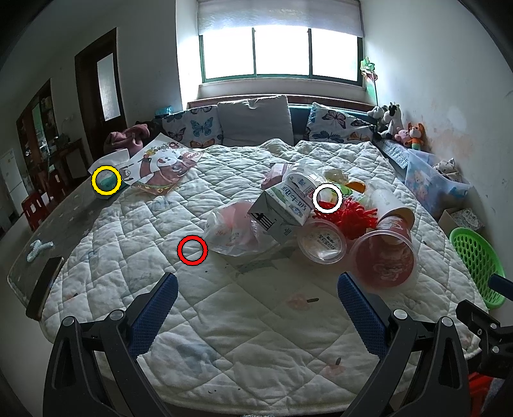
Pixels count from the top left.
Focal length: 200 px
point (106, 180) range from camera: 434 mm
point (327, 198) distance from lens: 301 mm
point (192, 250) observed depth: 290 mm
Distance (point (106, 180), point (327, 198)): 559 mm
